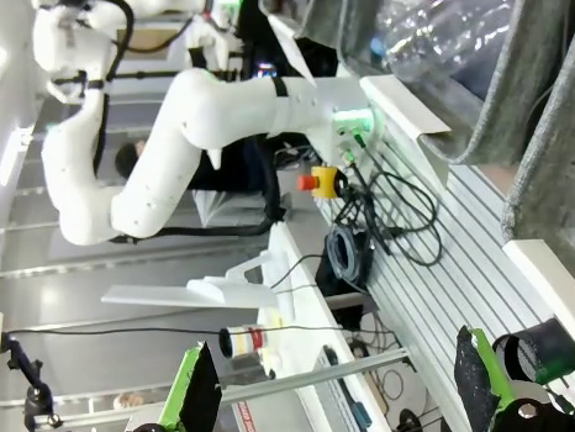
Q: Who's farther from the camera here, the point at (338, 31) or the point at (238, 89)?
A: the point at (238, 89)
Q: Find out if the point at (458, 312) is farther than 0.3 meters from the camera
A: yes
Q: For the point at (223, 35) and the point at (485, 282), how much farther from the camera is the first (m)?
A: 1.125 meters
